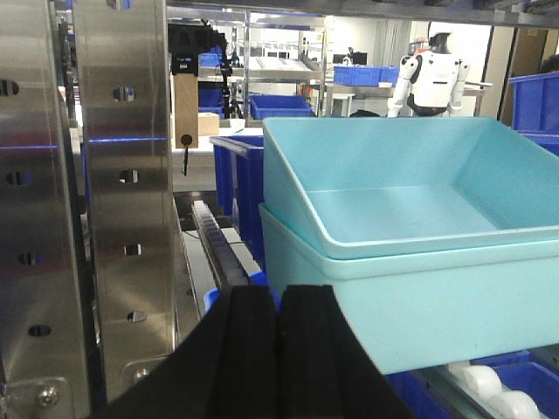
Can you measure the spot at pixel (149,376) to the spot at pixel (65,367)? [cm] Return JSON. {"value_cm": 24.5}
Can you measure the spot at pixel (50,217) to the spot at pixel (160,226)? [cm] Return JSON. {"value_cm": 6.4}
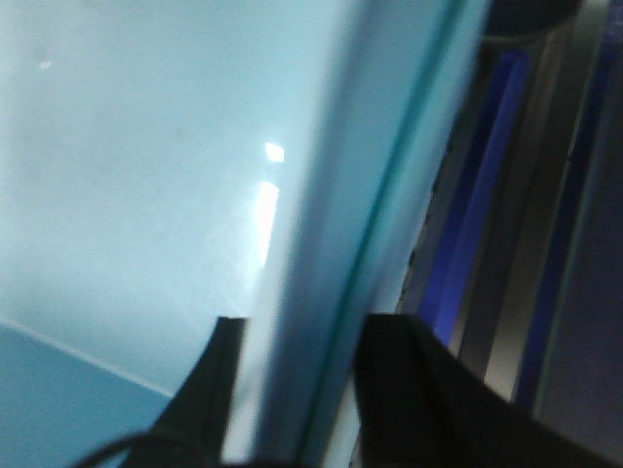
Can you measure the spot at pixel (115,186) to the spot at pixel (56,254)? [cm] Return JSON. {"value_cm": 4.5}
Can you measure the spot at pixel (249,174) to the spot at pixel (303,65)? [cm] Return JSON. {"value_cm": 5.8}
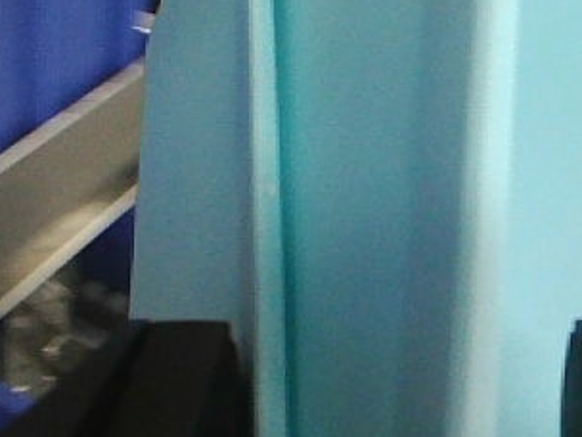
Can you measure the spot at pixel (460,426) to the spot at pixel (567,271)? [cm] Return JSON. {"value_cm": 12.6}
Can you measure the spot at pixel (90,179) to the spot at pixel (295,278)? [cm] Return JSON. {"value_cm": 49.4}
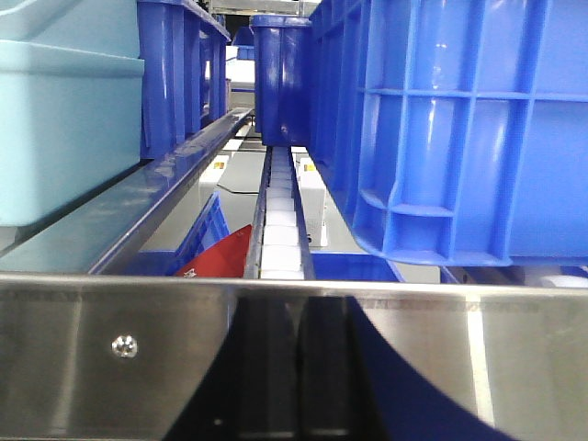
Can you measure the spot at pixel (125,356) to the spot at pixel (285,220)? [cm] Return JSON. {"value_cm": 20.3}
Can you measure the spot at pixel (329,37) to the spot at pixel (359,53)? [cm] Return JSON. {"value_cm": 17.4}
